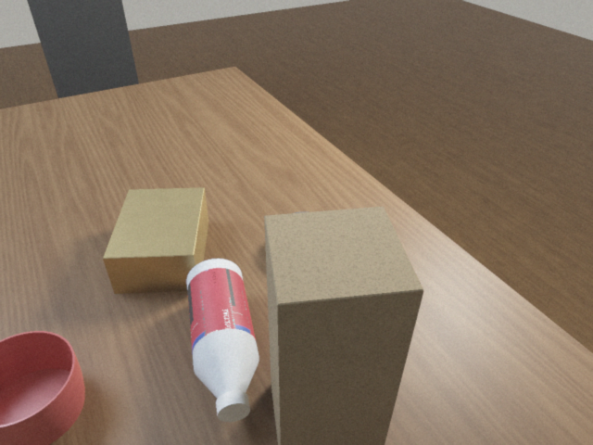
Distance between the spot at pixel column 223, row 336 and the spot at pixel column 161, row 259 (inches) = 6 inches
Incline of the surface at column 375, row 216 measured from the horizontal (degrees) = 0 deg
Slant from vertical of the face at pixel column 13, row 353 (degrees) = 3 deg
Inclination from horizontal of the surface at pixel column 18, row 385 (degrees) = 1 deg
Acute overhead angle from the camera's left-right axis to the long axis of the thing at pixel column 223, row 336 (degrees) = 77 deg
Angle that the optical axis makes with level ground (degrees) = 38 deg
